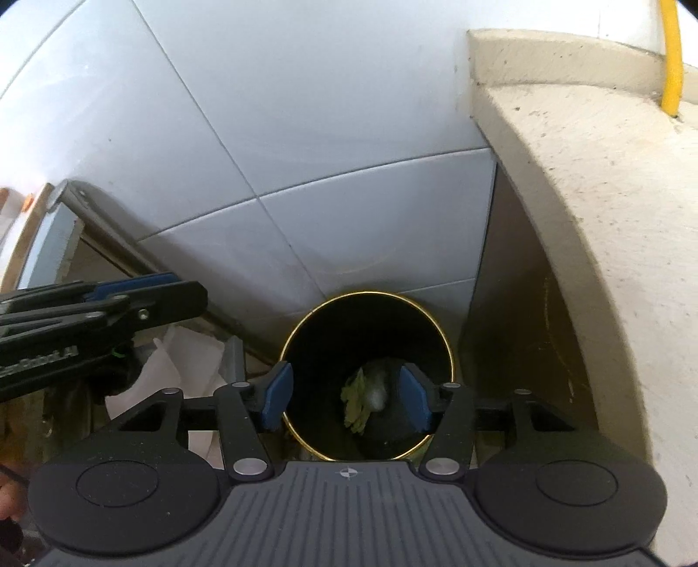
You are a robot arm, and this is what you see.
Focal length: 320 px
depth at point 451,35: 16.0 cm.
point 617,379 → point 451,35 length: 22.6 cm.
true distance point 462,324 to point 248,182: 48.3 cm.
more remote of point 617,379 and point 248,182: Point 248,182.
